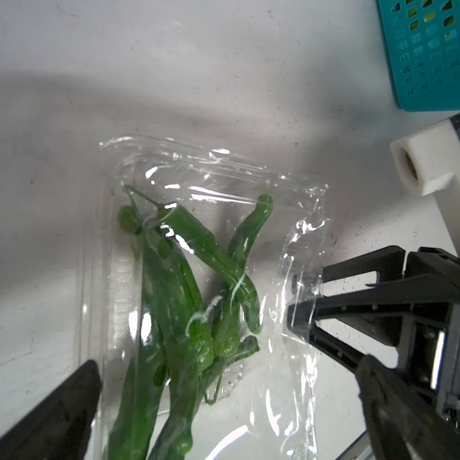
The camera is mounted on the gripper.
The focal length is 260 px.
1. Depth of the peppers @ (x=177, y=286) from the viewer? Measure in centimetres.
15
2. Is the peppers @ (x=177, y=286) leftward or rightward of the gripper?
left
